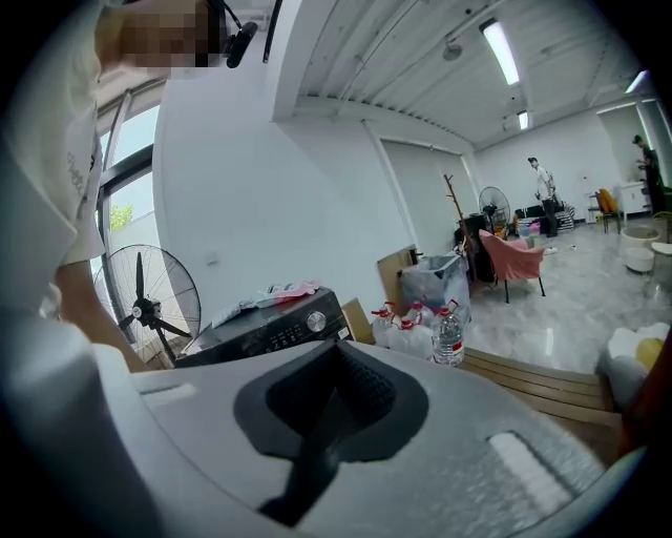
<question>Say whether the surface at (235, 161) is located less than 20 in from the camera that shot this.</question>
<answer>nope</answer>
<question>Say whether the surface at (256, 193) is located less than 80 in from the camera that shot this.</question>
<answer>yep</answer>
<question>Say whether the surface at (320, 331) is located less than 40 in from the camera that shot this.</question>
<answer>yep</answer>
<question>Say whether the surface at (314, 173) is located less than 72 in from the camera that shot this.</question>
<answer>yep</answer>
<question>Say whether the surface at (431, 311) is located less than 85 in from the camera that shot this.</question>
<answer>yep</answer>
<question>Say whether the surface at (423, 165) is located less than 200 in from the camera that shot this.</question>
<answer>yep</answer>
